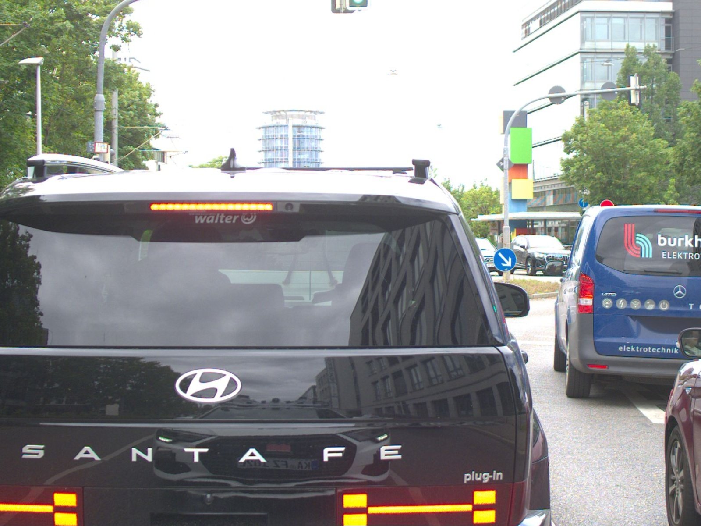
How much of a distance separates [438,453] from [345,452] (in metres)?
0.24

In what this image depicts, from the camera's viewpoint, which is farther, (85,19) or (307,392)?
(85,19)

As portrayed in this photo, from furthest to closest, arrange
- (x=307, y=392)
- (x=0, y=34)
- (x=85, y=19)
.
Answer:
1. (x=85, y=19)
2. (x=0, y=34)
3. (x=307, y=392)

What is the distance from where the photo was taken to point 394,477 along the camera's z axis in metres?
3.78

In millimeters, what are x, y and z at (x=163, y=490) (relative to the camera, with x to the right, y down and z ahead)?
(-458, 554, 3688)

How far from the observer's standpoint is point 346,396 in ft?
12.3

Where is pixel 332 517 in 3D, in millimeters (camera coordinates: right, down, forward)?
(-44, 628, 3739)

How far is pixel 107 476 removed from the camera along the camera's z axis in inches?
145

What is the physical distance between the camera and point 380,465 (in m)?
3.77

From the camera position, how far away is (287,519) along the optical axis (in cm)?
379

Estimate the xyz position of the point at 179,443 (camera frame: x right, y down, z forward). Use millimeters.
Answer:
(-426, 448, 3759)

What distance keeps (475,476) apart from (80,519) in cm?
102

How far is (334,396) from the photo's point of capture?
377 cm

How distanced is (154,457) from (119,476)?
10 cm

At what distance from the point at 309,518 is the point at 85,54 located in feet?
177

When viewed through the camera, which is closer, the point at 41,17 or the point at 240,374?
the point at 240,374

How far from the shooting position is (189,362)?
3770 mm

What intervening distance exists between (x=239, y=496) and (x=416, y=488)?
1.47 ft

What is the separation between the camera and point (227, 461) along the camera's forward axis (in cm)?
373

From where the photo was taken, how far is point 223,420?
368 centimetres

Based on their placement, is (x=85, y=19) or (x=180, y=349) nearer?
(x=180, y=349)

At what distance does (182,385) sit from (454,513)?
2.51ft

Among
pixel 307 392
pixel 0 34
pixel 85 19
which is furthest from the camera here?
pixel 85 19
